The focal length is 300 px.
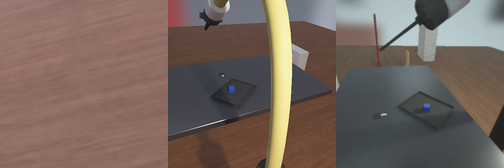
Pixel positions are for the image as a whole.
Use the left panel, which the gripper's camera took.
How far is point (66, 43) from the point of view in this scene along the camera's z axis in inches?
99.83

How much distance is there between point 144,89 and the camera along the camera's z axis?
71.82 inches

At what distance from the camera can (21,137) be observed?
5.780ft

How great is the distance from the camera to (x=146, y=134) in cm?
153.5
